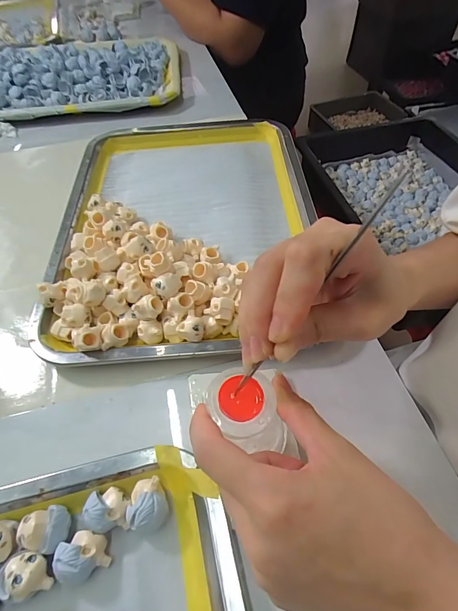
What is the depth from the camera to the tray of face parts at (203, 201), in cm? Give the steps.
Edges: (62, 219), (315, 217)
Actual size across the line of sight: about 27.6 cm
Size in the image = sqrt((315 - 62)^2 + (219 - 217)^2) = 253 px
Focal length: about 340 px
Depth = focal length * actual size / size in the image = 340 * 27.6 / 253 = 37.1 cm
